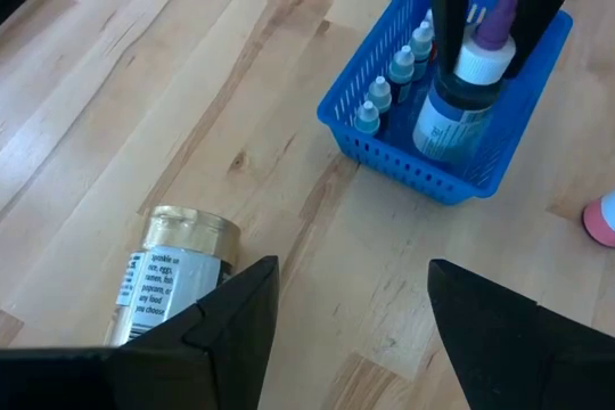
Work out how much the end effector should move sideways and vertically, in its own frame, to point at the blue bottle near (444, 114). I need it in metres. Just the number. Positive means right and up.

+0.056, +0.035

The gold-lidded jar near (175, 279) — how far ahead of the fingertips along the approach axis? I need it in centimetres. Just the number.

7.0

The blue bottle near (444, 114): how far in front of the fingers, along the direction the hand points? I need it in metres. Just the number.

0.106

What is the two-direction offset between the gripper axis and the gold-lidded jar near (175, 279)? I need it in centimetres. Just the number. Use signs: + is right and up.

-8.6, -4.4

